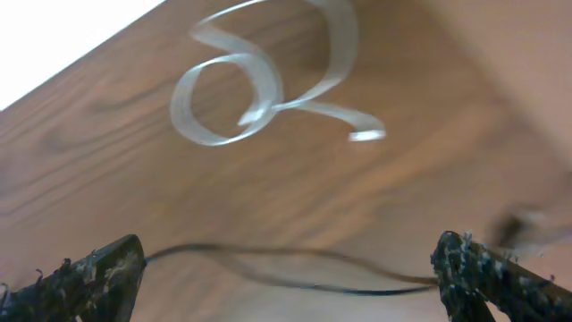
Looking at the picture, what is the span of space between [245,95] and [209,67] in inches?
2.26

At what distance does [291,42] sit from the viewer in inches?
12.78

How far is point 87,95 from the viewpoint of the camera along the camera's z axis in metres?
0.364

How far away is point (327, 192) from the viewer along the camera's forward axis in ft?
0.976

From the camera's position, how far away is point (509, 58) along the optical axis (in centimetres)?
27.5

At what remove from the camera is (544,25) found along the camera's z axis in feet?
0.862

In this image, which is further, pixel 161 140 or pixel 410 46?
pixel 161 140

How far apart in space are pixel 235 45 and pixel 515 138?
30.5 centimetres

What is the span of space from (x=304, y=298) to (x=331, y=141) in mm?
160

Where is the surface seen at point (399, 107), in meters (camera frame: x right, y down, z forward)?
(0.119, -0.053, 0.295)

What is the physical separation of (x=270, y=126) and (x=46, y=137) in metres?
0.292

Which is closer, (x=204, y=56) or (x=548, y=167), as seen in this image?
(x=548, y=167)

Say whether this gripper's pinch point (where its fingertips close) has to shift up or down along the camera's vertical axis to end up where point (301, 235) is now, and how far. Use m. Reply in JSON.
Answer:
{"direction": "down", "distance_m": 0.043}

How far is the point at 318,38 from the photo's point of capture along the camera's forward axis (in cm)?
32.0

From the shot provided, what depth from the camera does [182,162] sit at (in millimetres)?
330

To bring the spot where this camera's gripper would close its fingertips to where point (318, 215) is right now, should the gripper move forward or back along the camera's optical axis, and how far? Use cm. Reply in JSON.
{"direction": "forward", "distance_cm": 20.1}

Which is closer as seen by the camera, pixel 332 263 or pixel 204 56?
pixel 332 263

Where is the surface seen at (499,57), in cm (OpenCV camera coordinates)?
(21.0, -9.9, 27.9)

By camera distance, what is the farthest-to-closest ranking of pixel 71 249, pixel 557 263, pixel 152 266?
pixel 71 249, pixel 152 266, pixel 557 263

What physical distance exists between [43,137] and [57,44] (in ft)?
0.387

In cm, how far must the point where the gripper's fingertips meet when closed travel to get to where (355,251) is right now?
21.1

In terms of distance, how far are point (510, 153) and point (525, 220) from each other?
6.3 centimetres

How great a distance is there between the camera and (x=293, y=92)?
1.040 ft

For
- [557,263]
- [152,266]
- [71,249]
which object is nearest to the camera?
[557,263]

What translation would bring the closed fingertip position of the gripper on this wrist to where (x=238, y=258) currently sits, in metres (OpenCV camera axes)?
(-0.047, 0.069, 0.210)

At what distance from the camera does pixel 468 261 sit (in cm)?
7.4

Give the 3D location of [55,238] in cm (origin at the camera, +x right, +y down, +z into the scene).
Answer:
(-27.4, 9.5, 34.6)
